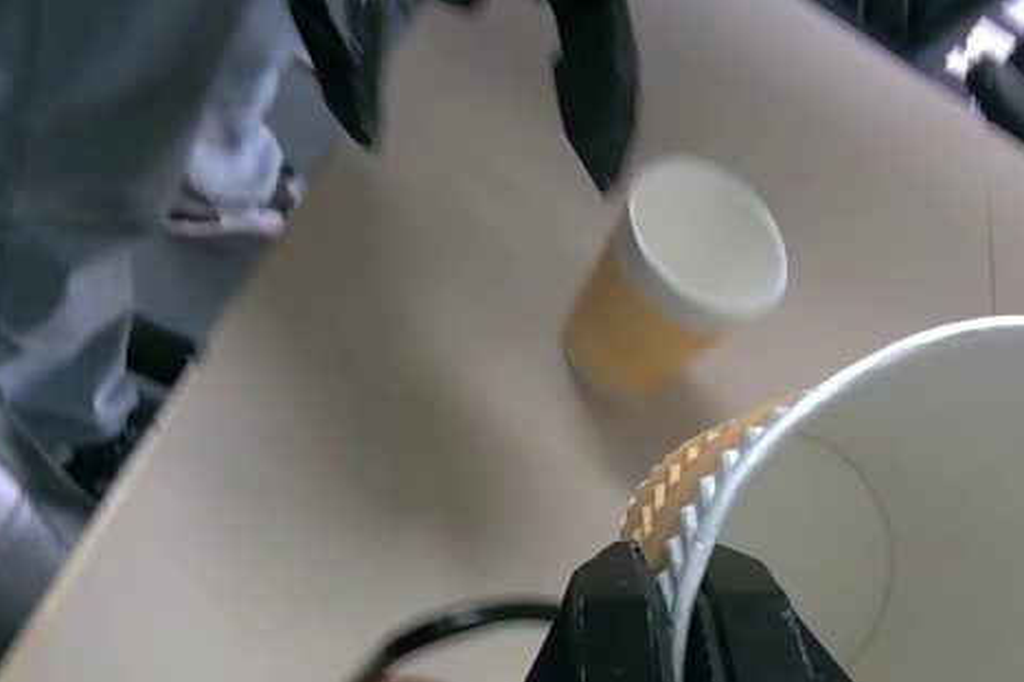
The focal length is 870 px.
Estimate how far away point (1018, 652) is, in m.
0.129
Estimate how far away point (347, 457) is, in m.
0.319
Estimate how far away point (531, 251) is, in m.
0.406
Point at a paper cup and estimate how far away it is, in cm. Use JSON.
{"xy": [693, 266], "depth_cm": 33.0}
